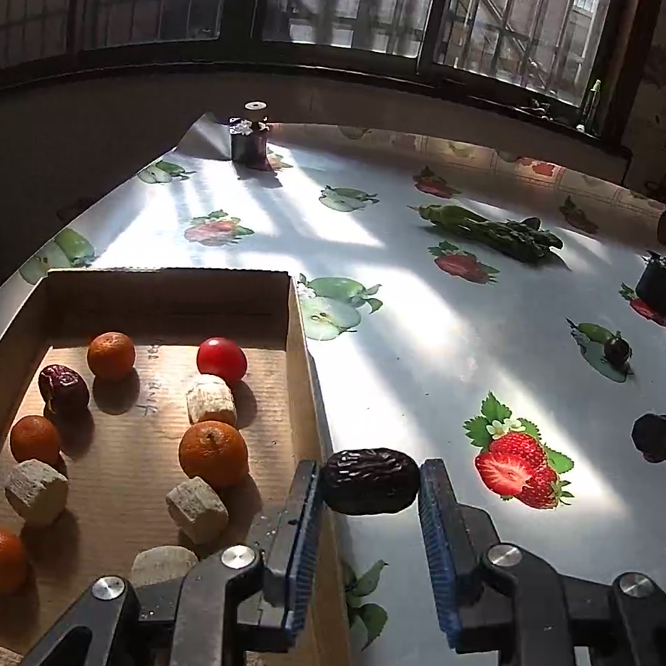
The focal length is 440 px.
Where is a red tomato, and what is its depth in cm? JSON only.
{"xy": [221, 358], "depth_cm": 25.1}
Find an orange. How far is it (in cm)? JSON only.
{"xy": [213, 452], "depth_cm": 19.7}
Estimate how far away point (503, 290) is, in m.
0.432
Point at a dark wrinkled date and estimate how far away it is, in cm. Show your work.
Pixel: (371, 481)
Opposite edges: (368, 449), (371, 514)
Size in pixels = √((371 - 368)² + (514 - 449)²) = 65 px
True size ≈ 1.9 cm
Depth = focal length × true size / size in pixels = 440 × 1.9 / 65 = 12.9 cm
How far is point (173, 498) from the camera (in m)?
0.178
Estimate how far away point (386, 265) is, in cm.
42.6
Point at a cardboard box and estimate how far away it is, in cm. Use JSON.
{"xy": [122, 464], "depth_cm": 20.7}
